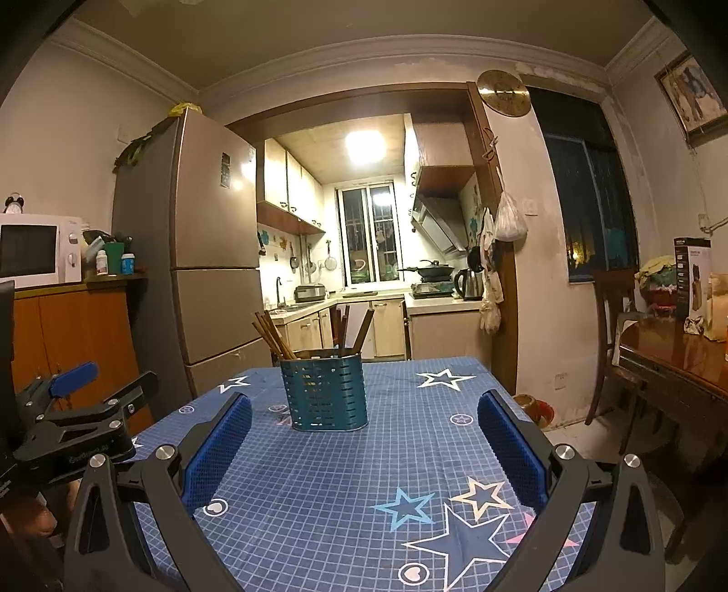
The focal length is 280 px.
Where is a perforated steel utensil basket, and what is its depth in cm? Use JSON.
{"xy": [324, 387], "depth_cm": 46.4}
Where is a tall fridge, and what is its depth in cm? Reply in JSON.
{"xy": [185, 202], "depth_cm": 84.1}
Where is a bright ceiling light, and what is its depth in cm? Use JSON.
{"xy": [365, 145], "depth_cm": 245.0}
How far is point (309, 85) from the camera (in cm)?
130.5
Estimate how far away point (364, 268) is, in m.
3.697
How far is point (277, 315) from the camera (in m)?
1.929
